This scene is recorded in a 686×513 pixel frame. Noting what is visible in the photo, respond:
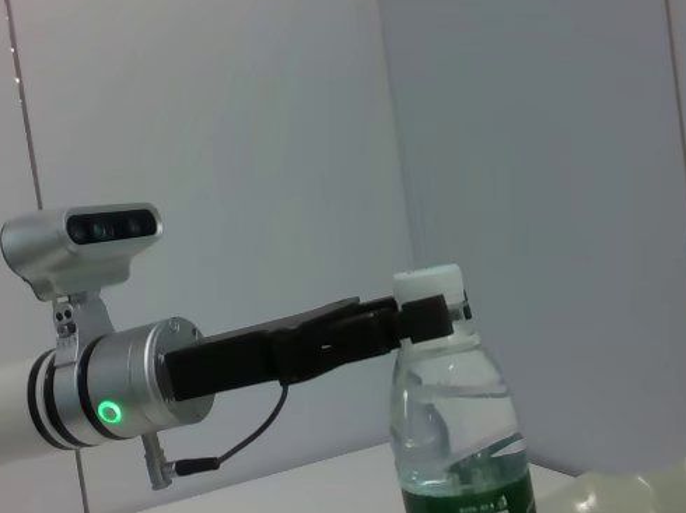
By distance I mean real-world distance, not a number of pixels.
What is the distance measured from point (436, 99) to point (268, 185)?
194 millimetres

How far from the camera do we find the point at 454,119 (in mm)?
837

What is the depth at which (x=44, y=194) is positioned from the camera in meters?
0.786

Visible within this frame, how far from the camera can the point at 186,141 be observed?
0.844m

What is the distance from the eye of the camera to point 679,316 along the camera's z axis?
0.630m

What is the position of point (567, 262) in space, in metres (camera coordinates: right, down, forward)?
(0.190, 0.005, 0.729)

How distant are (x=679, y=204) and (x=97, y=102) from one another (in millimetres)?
523

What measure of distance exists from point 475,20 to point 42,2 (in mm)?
401

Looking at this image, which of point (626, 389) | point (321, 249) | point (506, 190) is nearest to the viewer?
point (626, 389)

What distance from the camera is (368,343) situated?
0.401 meters

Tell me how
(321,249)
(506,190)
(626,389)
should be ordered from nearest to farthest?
(626,389)
(506,190)
(321,249)

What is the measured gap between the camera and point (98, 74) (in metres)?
0.805

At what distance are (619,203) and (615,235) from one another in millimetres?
27

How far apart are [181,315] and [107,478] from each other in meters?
0.171

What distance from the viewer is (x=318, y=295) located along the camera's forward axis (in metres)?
0.916

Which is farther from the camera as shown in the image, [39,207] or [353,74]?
[353,74]

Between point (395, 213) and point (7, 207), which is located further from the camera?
point (395, 213)

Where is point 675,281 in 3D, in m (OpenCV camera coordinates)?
(0.239, 0.018, 0.626)

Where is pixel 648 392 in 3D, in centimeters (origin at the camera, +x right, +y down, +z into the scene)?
(23.6, 10.5, 67.4)

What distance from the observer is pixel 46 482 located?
0.796 m

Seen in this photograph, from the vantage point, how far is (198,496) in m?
0.846

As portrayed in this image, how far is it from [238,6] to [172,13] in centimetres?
7.0

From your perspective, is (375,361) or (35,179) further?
(375,361)
